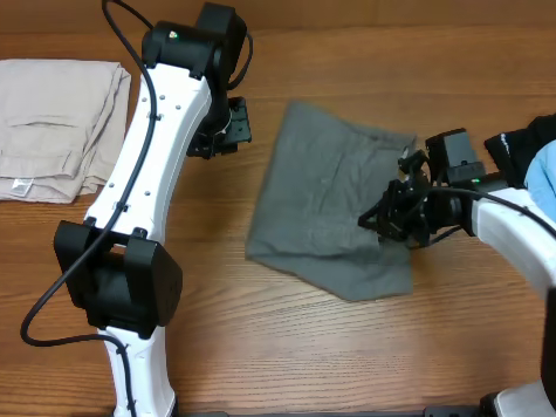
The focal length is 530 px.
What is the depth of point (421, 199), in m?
0.758
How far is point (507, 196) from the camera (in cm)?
61.2
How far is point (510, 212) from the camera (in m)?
0.583
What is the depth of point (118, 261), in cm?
52.7
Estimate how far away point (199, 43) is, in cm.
54.1
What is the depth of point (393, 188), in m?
0.779
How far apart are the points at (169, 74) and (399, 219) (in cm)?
39.7
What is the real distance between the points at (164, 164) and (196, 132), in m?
0.204
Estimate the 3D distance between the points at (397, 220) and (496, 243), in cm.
19.0
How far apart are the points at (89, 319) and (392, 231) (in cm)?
43.7
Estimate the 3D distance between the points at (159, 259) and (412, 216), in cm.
40.8
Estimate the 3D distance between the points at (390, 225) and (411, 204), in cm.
4.3
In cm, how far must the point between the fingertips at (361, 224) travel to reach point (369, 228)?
3.3
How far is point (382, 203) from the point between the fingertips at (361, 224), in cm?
5.9
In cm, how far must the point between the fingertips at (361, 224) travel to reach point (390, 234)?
7.7
